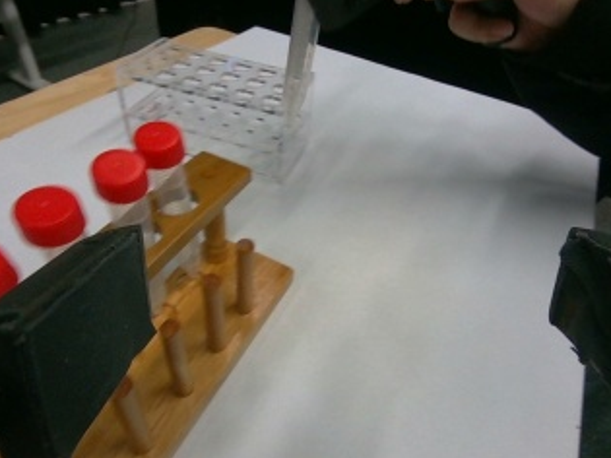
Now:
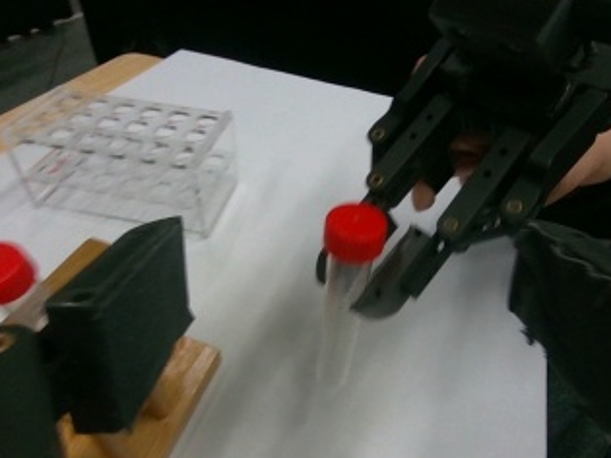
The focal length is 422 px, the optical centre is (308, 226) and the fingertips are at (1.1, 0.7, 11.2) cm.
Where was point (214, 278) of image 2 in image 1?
[286, 217]
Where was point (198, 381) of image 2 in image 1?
[275, 290]
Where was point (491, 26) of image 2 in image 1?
out of view
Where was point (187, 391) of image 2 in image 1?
[265, 296]
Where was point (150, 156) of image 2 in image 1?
[243, 100]
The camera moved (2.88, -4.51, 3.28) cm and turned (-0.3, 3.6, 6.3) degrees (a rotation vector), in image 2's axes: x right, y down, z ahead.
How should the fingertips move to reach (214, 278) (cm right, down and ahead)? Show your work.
Same point in image 1: (286, 217)
Lens distortion: small
With the camera's turn undone = (286, 217) rotated by (0.3, -3.6, -6.3) degrees = (258, 219)
Shift in y = 219 - 278 = -59 px
Pixels from centre = 219 - 226 = -7 px
Depth = (focal length * move down - pixels from centre * move ahead) / shift = (422 * (-4.51) - (-7) * 3.28) / (-59) = (-1903.22 - (-22.96)) / (-59) = -1880.26 / (-59) = 31.9 cm
Right of the camera = (x - centre x) * depth / focal length = (214 - 308) * 31.9 / 422 = -7.1 cm
Down from the camera = (y - centre y) * depth / focal length = (278 - 226) * 31.9 / 422 = 3.9 cm
Offset = (right, down, depth) - fingertips = (-7.1, 3.9, 31.9) - (1.1, 0.7, 11.2) = (-8.2, 3.2, 20.7) cm
Would closing now pinch that exact spot? no
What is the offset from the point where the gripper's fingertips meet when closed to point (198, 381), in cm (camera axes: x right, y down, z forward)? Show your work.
Same point in image 1: (275, 290)
Lens distortion: small
With the camera's turn undone = (275, 290) rotated by (0.3, -3.6, -6.3) degrees = (255, 293)
Shift in y = 293 - 381 = -88 px
Pixels from centre = 293 - 226 = 67 px
Depth = (focal length * move down - pixels from centre * move ahead) / shift = (422 * (-4.51) - 67 * 3.28) / (-88) = (-1903.22 - 219.76) / (-88) = -2122.98 / (-88) = 24.1 cm
Right of the camera = (x - centre x) * depth / focal length = (198 - 308) * 24.1 / 422 = -6.3 cm
Down from the camera = (y - centre y) * depth / focal length = (381 - 226) * 24.1 / 422 = 8.9 cm
Offset = (right, down, depth) - fingertips = (-6.3, 8.9, 24.1) - (1.1, 0.7, 11.2) = (-7.4, 8.2, 12.9) cm
Would closing now pinch that exact spot? no
